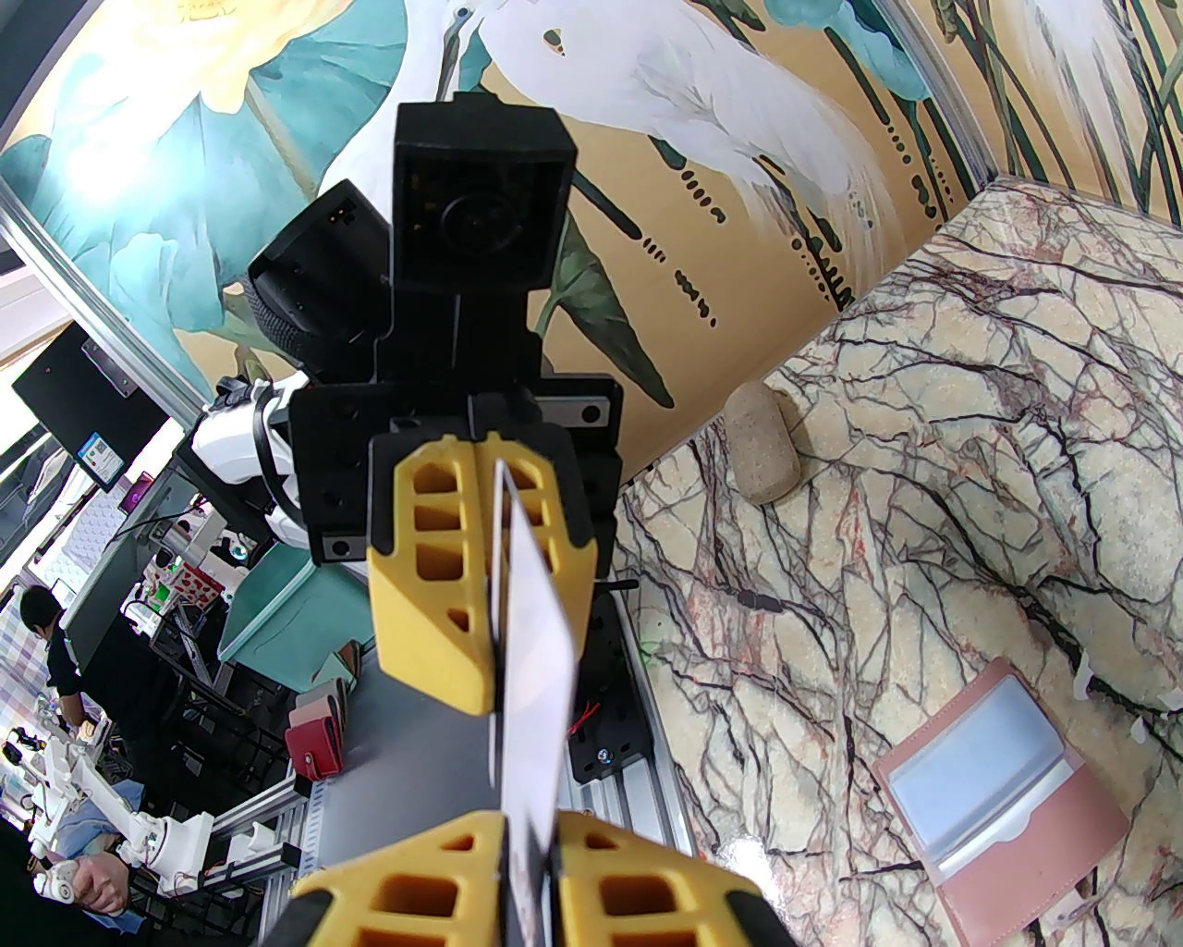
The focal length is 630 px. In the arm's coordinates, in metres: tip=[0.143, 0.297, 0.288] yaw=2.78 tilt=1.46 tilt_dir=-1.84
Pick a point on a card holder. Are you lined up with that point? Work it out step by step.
Card holder: pixel (1004, 810)
Going straight down, the gripper lands at: (884, 915)
Error right in the image: about 0.081 m
Error up in the image: about 0.024 m
Image right, in the arm's axes = (cos(yaw), sin(yaw)) = (cos(2.78), sin(2.78)) = (-0.935, 0.354)
Image up, in the arm's axes = (-sin(yaw), cos(yaw)) = (-0.354, -0.935)
Move = error right * image right + error up * image up = 0.081 * (-0.935, 0.354) + 0.024 * (-0.354, -0.935) = (-0.084, 0.006) m
Target = tip + move = (0.143, 0.297) + (-0.084, 0.006) = (0.059, 0.303) m
Length of the move = sqrt((-0.084)^2 + 0.006^2) = 0.084 m
Lined up (within 0.02 m)? 0.084 >= 0.02, so no
